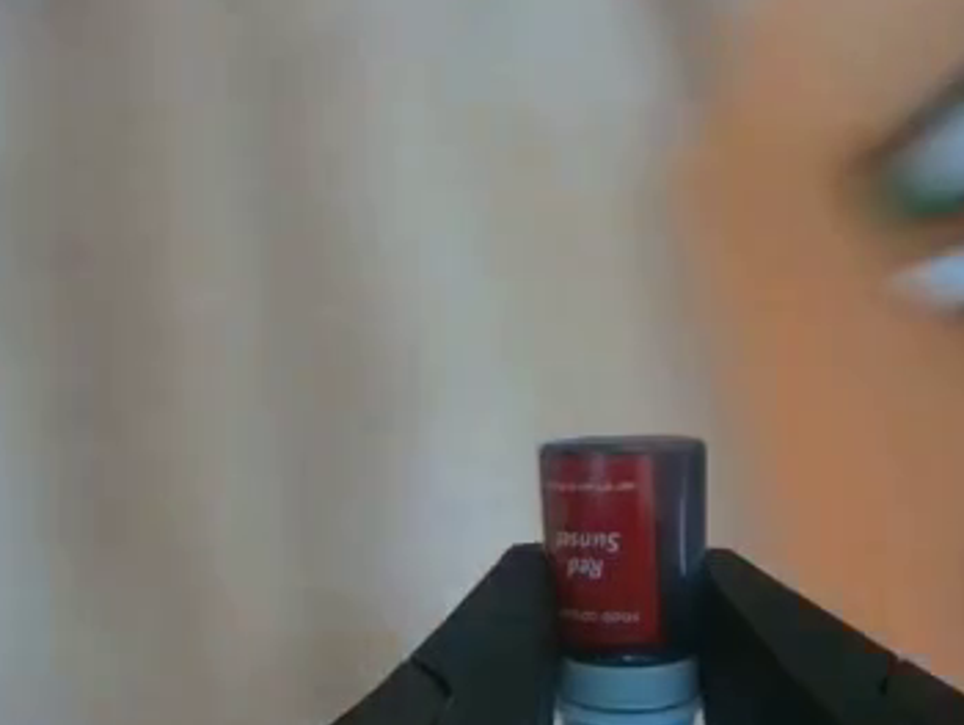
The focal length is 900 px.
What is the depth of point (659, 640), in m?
0.095
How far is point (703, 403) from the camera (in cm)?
24.1
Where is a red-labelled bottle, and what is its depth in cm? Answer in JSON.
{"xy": [623, 481], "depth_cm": 9.4}
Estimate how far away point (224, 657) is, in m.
0.189
